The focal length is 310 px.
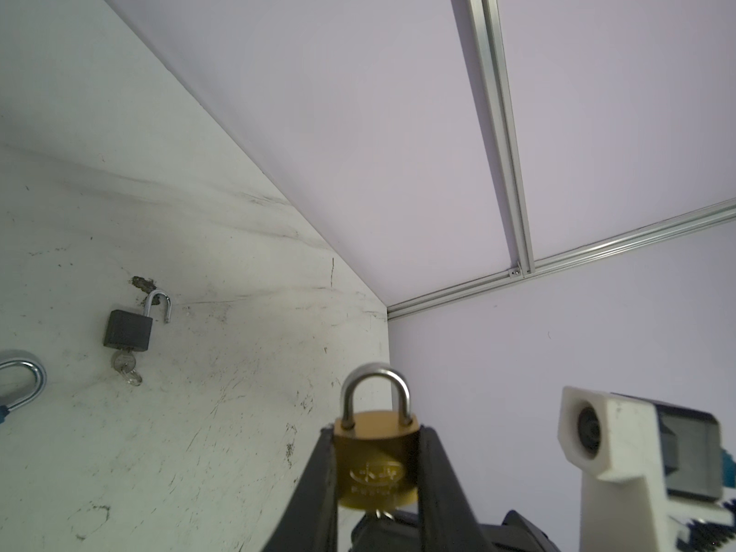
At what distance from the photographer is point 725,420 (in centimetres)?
51.9

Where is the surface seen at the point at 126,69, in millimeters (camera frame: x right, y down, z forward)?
(-271, -217, 357)

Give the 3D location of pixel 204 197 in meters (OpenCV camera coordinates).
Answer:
(-0.210, -0.094, 0.406)

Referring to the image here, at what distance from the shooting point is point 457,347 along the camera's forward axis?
797mm

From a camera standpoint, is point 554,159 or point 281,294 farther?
point 554,159

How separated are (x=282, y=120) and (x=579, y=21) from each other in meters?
0.426

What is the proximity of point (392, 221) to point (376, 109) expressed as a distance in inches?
9.03

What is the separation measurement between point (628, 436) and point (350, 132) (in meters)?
0.495

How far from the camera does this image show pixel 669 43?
0.402 metres

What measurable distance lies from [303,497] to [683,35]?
2.114 feet

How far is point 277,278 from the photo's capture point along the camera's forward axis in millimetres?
491

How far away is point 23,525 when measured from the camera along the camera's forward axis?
204mm

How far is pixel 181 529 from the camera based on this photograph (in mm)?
280

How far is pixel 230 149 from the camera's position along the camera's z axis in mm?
476

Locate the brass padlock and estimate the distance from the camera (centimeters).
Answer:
(376, 466), 8.3 centimeters

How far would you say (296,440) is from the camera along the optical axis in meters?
0.431

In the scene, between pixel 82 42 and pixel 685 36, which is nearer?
pixel 82 42

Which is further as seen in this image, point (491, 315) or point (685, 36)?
point (491, 315)
